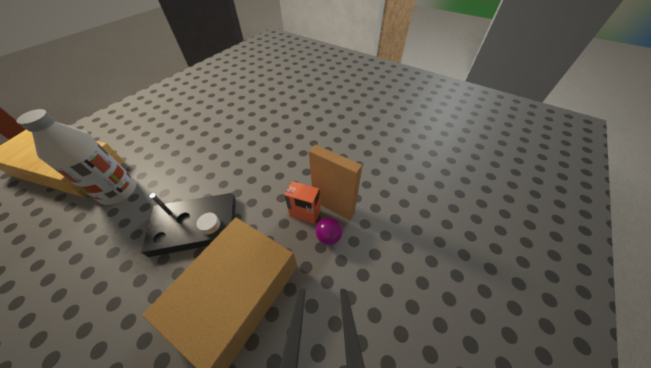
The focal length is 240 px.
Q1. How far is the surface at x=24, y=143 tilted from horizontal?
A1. 0°

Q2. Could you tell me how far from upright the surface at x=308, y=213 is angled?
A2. 0°

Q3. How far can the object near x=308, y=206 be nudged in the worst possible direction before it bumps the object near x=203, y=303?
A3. 6.0 centimetres

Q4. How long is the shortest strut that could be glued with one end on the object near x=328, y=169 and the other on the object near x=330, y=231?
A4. 2.2 centimetres

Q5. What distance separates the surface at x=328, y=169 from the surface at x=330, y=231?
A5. 8.5 centimetres

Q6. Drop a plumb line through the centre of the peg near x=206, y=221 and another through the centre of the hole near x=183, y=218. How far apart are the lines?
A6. 4.8 centimetres

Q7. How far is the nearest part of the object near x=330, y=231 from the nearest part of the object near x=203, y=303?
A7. 4.4 centimetres

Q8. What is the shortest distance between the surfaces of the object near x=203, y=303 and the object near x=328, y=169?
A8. 10.4 centimetres

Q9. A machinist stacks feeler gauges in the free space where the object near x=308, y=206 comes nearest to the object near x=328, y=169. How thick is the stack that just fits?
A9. 0.9 centimetres

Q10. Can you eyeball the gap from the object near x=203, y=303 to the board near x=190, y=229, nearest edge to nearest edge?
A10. 0.5 centimetres

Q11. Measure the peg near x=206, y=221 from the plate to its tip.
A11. 1.3 centimetres

